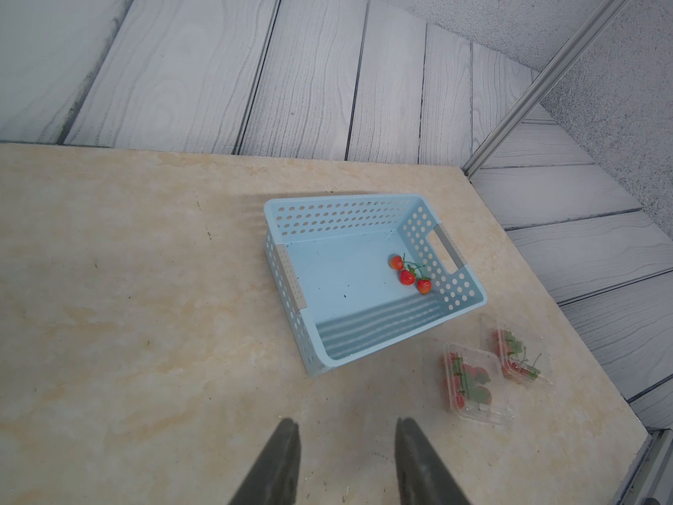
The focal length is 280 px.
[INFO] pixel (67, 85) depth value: 0.35 m
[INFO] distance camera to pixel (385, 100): 0.57 m
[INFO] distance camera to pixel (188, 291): 0.34 m
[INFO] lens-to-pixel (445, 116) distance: 0.67 m
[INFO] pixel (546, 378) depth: 0.45 m
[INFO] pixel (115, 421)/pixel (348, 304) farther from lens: pixel (348, 304)
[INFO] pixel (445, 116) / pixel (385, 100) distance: 0.19 m
